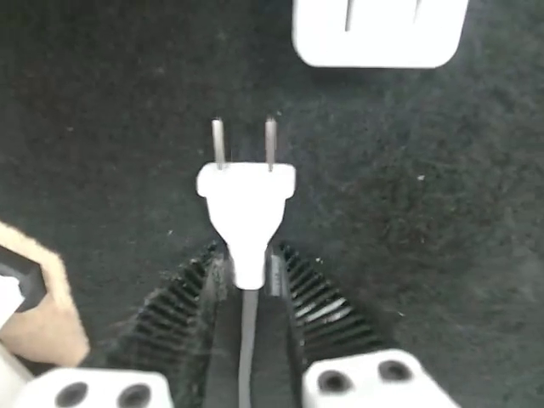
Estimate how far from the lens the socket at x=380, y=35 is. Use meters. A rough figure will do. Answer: It's roughly 0.07 meters from the lens.
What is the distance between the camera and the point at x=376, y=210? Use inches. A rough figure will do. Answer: Around 4 inches.
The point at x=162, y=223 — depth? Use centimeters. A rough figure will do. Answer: About 11 centimeters.
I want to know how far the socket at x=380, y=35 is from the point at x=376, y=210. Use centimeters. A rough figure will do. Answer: My estimate is 5 centimeters.
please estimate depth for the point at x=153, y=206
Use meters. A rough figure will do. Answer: I'd estimate 0.11 meters.
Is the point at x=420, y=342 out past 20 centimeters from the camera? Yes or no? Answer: no
